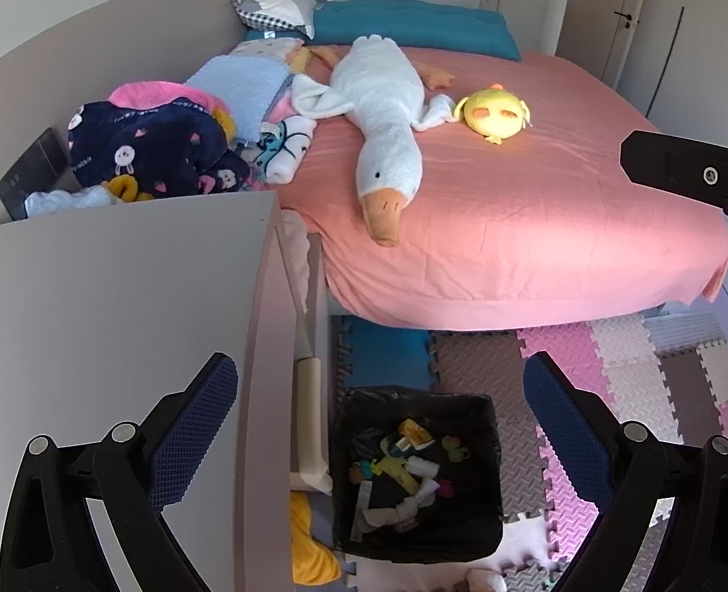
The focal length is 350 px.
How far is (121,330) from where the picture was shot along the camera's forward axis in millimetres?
217

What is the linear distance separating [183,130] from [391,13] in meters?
1.464

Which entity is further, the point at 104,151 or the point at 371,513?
the point at 371,513

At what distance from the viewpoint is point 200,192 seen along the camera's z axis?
48.1 centimetres

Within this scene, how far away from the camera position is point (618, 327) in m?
1.031

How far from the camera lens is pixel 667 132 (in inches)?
54.86

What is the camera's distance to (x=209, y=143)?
1.510 ft

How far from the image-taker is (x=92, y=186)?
454 mm

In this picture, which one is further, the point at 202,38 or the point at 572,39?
the point at 572,39

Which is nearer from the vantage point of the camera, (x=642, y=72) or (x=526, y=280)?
(x=526, y=280)

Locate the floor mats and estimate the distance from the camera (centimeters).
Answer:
(638, 378), 90.9 centimeters

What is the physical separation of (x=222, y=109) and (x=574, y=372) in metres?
1.172

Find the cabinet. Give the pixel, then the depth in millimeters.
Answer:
(94, 332), 214 millimeters

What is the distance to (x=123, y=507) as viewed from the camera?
4.6cm

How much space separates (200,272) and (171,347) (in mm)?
65

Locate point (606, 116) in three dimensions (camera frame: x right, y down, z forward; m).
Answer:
(0.996, -0.722, 1.060)

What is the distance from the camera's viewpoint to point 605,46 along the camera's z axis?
1639mm

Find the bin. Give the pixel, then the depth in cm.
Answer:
[419,536], 66.3 cm

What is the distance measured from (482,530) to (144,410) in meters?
0.660

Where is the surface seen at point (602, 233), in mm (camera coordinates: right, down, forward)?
(603, -147, 739)
